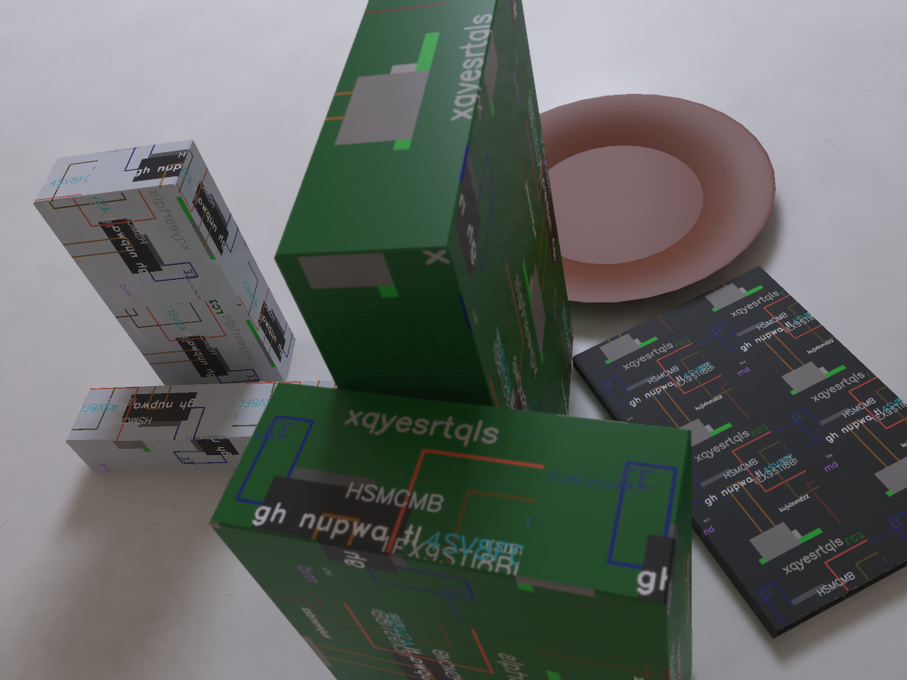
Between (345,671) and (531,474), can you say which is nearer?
(531,474)

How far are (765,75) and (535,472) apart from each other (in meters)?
0.548

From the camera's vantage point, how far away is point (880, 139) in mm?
641

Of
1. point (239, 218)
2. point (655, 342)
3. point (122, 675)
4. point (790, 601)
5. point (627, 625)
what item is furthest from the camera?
point (239, 218)

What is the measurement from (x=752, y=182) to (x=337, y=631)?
1.413 feet

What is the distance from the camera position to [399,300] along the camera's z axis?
282 millimetres

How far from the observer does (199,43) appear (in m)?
0.937

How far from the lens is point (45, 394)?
2.111ft

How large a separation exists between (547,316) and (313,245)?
211mm

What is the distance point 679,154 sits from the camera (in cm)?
66.6

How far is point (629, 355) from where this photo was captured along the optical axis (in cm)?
54.9

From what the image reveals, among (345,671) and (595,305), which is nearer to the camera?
(345,671)

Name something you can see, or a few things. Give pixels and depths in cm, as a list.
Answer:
- book [770,443]: 49.1 cm

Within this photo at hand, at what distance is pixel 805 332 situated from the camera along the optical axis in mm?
533

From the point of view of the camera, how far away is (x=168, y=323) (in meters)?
0.560

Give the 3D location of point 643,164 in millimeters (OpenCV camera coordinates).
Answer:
(142, -131, 669)

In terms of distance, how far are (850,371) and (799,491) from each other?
0.284 feet

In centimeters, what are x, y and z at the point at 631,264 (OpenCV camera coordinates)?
(12.0, -5.1, 60.3)
